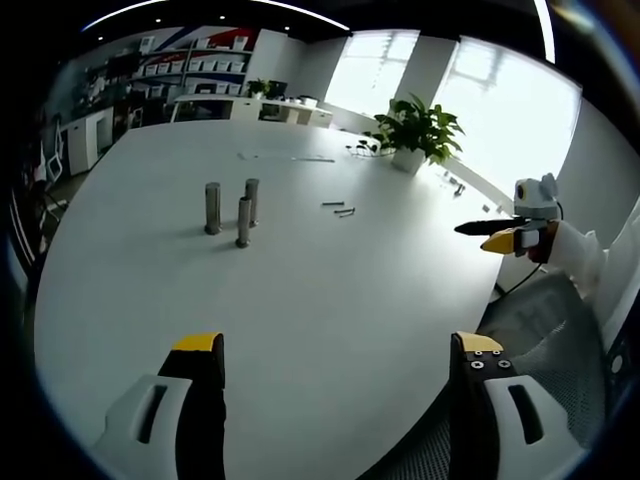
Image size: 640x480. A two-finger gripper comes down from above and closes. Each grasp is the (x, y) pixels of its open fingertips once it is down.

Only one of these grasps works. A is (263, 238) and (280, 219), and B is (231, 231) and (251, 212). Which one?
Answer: B

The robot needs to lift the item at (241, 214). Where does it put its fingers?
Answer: [[223, 218], [265, 225]]

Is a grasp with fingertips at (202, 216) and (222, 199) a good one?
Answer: Yes

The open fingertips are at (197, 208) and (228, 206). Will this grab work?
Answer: Yes

